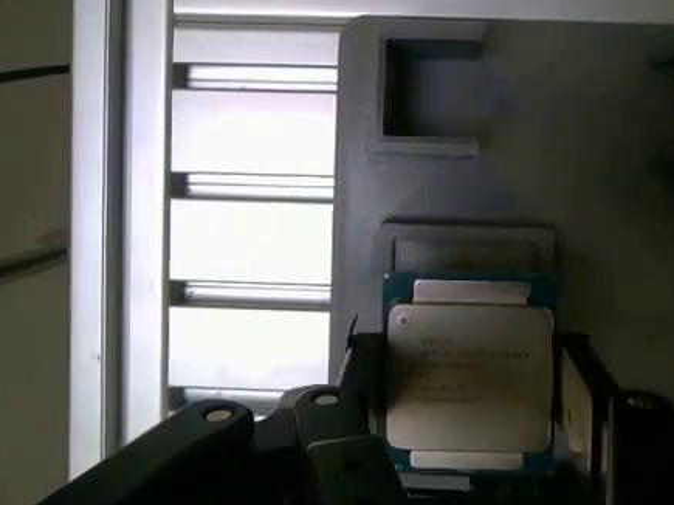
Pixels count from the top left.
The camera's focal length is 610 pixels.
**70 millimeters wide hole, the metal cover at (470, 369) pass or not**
Yes

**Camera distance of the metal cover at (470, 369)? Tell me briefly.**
Depth: 154 millimeters.

